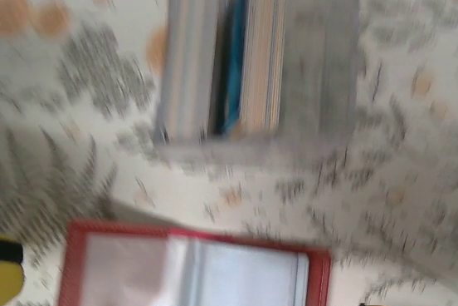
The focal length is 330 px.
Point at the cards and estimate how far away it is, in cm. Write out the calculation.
Pixel: (248, 74)
Edge pixels: (243, 64), (282, 68)
Size in the image = sqrt((282 - 243)^2 + (68 - 64)^2) = 39 px
Physical size: about 1.7 cm
Distance = focal length * physical size / size in the image = 330 * 1.7 / 39 = 14.4 cm
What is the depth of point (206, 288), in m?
0.200
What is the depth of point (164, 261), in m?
0.204
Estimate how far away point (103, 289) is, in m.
0.204
